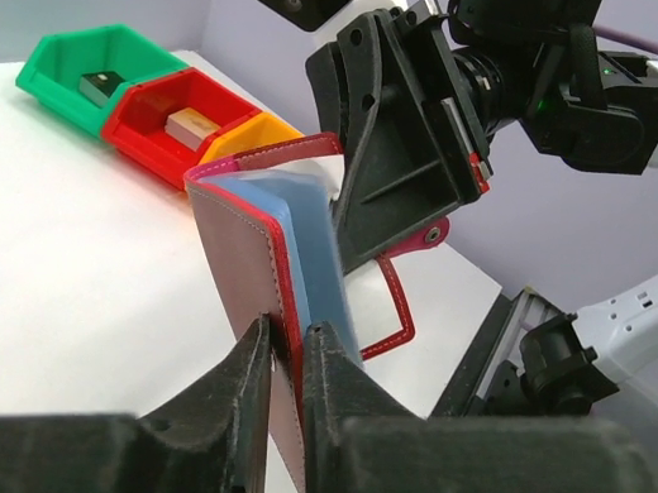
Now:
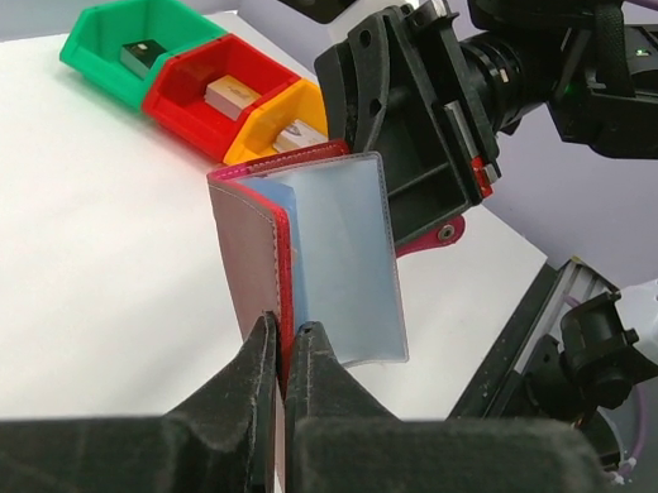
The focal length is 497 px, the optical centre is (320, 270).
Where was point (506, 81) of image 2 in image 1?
moved
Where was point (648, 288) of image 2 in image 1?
[603, 308]
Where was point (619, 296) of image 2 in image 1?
[575, 316]
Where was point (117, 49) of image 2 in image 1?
[76, 79]
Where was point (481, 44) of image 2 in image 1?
moved
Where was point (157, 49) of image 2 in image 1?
[117, 80]
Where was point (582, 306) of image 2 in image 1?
[540, 327]
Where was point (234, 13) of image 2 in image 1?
[194, 52]
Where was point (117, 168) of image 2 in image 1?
[73, 194]
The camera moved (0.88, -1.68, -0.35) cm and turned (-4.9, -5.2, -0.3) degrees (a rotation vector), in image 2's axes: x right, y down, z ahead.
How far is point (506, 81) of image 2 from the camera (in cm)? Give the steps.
Match in image 1: it moved, so can't triangulate
Estimated depth ≈ 25.1 cm
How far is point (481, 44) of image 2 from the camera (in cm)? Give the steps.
Match in image 1: it moved, so can't triangulate
Estimated depth ≈ 25.4 cm
